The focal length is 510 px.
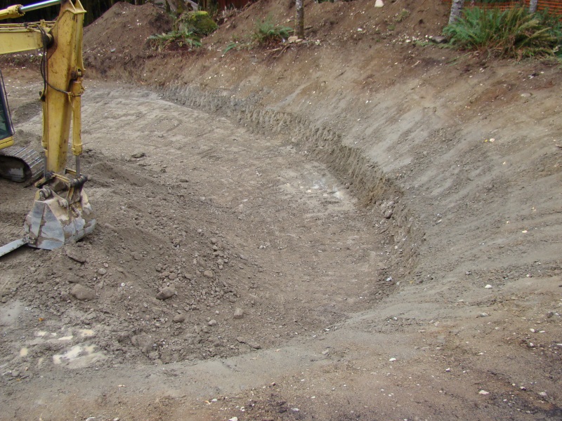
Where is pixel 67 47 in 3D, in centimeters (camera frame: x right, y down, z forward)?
(-293, -225, 710)

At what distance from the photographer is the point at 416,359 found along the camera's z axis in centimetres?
520

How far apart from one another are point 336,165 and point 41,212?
7331 millimetres

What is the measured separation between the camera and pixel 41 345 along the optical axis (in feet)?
19.7

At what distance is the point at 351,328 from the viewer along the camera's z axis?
21.0 feet

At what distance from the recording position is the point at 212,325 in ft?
22.7

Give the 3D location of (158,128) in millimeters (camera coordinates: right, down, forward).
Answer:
(-3813, -2566, 15940)

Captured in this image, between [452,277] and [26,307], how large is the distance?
18.6 ft

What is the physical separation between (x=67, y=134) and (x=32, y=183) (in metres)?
3.07

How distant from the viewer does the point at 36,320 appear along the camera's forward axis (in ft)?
20.9

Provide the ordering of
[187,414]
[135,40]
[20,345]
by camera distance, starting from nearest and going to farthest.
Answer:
[187,414] < [20,345] < [135,40]

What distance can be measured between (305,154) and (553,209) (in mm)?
7256

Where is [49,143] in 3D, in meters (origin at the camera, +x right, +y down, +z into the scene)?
(-3.46, -1.00, 7.69)

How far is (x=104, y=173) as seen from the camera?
10.8 metres

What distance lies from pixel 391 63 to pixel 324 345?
1037 centimetres

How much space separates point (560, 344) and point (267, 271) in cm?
468

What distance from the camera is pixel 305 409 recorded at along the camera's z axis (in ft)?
15.0

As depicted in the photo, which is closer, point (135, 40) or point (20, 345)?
point (20, 345)

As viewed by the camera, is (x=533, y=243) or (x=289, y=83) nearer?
(x=533, y=243)

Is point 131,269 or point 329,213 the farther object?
point 329,213

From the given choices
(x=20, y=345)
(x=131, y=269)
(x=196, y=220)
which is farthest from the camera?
(x=196, y=220)

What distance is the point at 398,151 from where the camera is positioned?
37.3 feet

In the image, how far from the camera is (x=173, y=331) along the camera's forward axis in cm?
664
